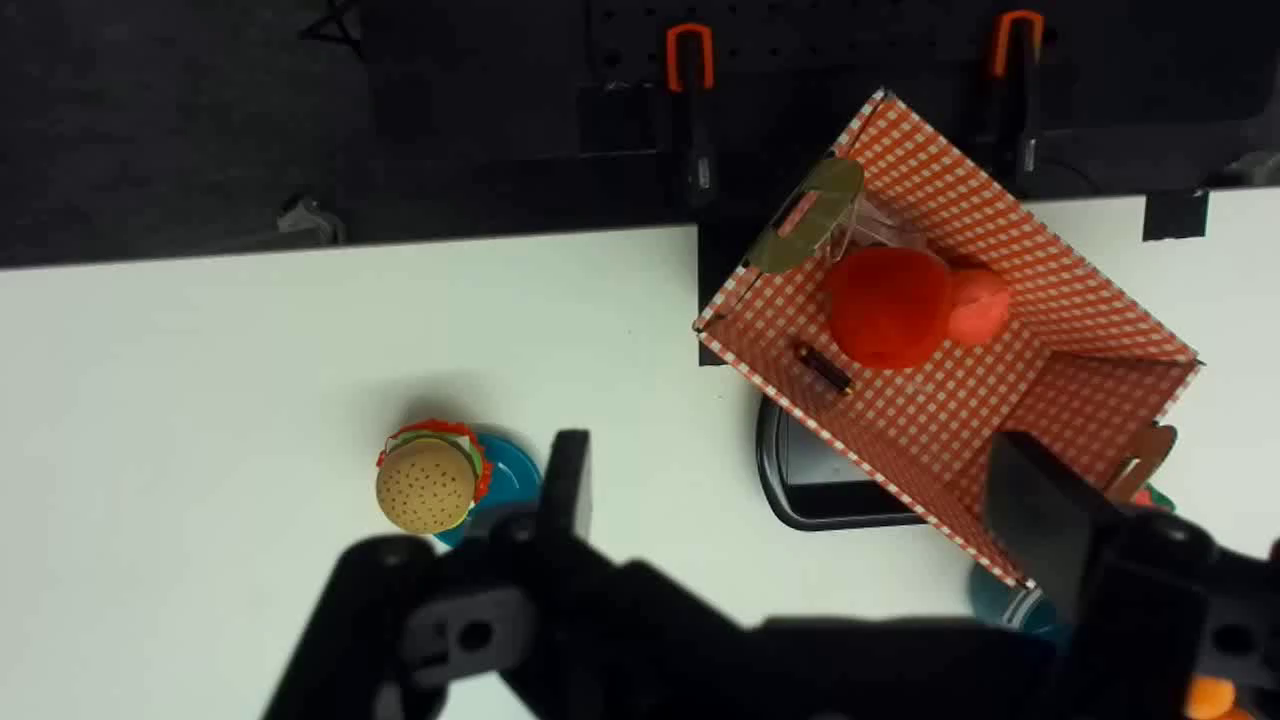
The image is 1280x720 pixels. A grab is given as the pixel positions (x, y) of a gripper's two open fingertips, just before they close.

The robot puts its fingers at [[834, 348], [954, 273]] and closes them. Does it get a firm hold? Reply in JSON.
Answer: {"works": true}

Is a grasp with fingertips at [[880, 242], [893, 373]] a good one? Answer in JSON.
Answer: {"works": true}

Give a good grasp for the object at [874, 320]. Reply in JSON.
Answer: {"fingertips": [[852, 366], [925, 244]]}

